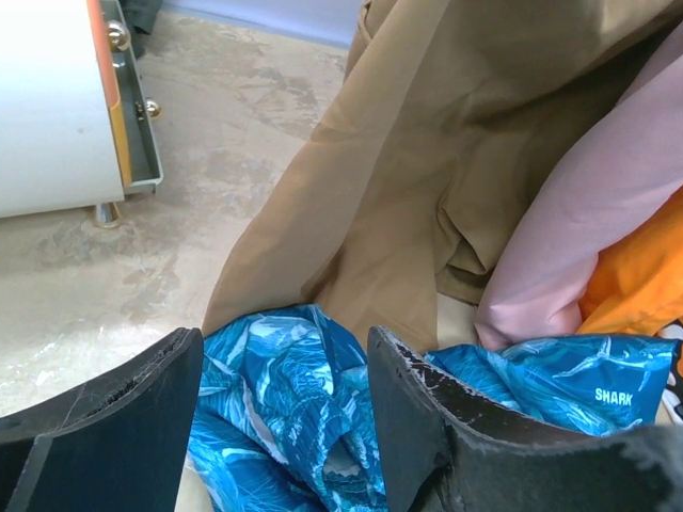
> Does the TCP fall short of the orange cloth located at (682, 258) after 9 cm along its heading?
yes
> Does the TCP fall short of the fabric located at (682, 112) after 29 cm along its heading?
no
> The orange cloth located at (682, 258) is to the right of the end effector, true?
yes
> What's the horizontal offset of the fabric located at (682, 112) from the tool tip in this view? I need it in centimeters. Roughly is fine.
19 cm to the right
